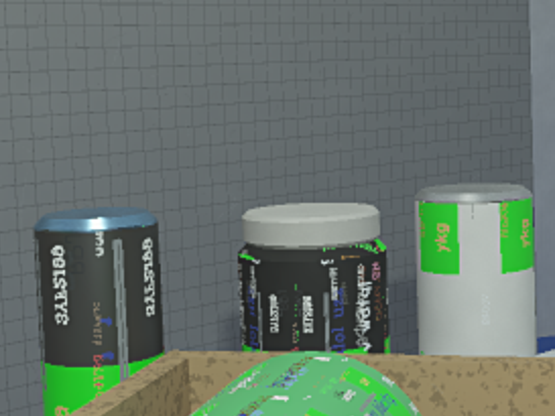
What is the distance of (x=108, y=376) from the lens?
1.804 ft

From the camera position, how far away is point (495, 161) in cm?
134.7

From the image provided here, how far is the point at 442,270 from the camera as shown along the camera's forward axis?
2.327 feet

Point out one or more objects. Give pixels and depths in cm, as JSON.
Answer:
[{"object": "can", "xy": [474, 270], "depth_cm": 70.2}]

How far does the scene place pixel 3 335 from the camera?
97.9 centimetres

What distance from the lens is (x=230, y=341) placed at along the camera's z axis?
112.5 cm
